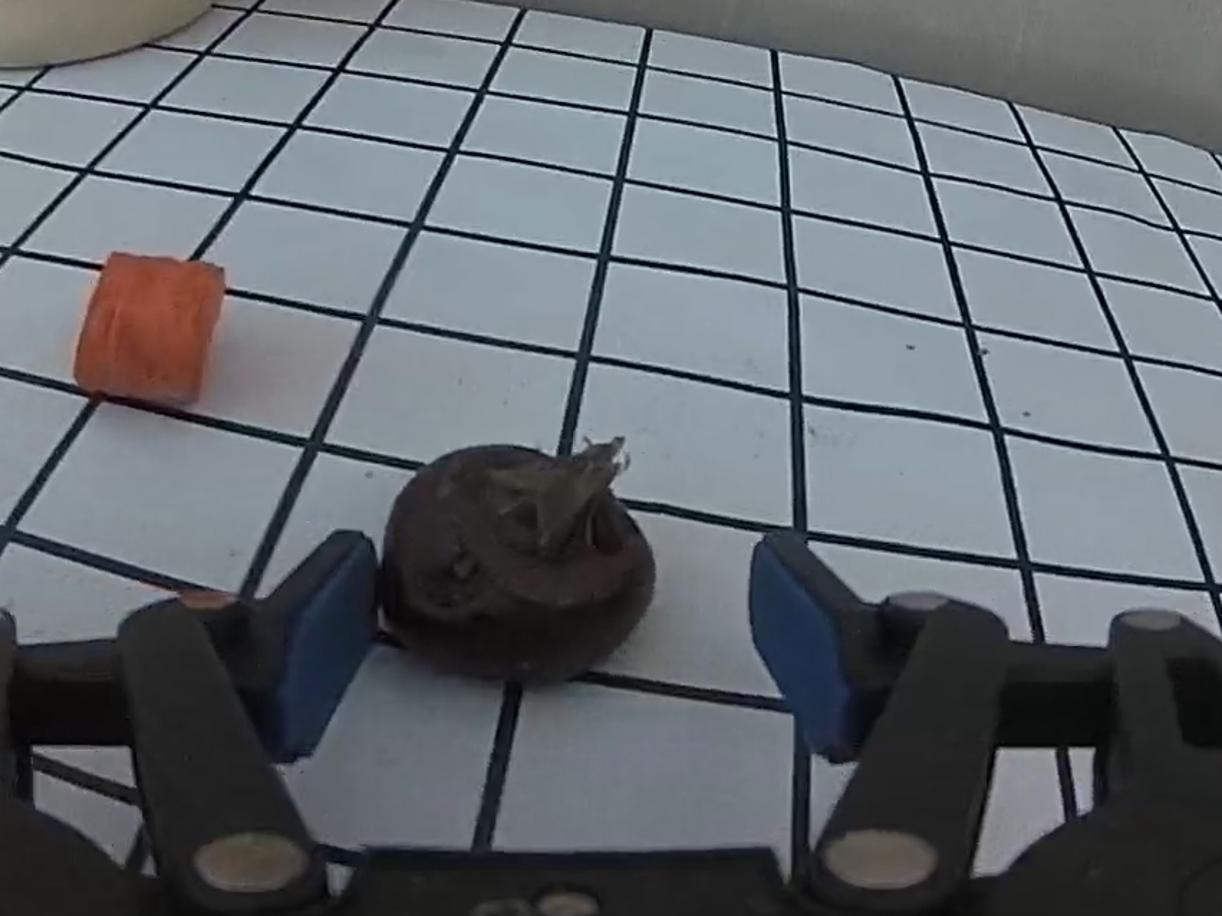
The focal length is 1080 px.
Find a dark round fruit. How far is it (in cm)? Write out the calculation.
Position in the image: (471, 595)
Edges: (499, 678), (537, 451)
Apparent size = sqrt((537 - 499)^2 + (678 - 451)^2) = 230 px
True size ≈ 3.6 cm
Depth = focal length * true size / apparent size = 1080 * 3.6 / 230 = 16.9 cm
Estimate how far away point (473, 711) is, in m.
0.16
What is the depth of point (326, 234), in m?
0.26
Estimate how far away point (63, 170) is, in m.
0.27
